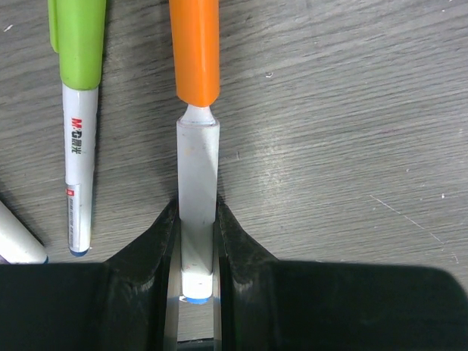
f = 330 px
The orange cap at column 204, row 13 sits 92 mm from the gripper's fingertips.
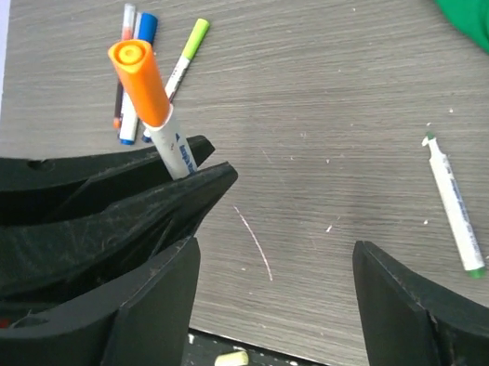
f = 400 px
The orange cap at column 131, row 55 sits 80 mm from the gripper's fingertips.
